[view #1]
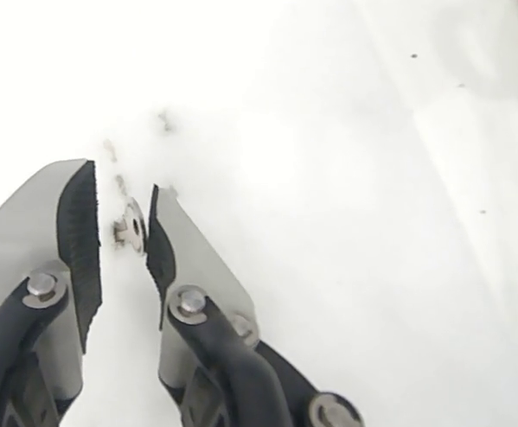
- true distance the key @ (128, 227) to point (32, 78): 7.6 cm.
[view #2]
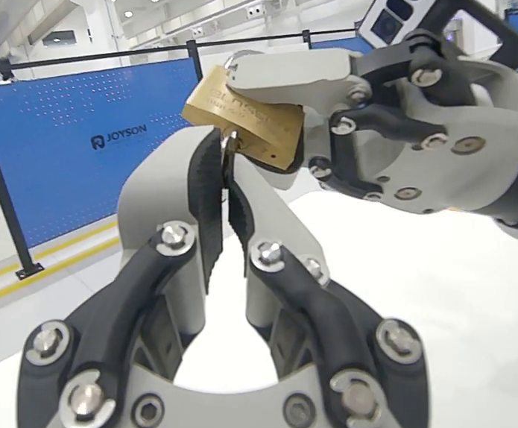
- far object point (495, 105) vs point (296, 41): Point (296, 41).
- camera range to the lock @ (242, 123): 13.5 cm.
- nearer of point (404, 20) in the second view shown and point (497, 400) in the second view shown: Point (404, 20) in the second view shown.
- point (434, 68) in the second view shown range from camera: 12.1 cm.
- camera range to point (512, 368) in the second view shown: 33.7 cm.
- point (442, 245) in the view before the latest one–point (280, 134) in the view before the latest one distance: 6.6 cm.
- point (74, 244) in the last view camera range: 214.4 cm.
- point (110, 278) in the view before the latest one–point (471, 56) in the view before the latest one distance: 15.1 cm.
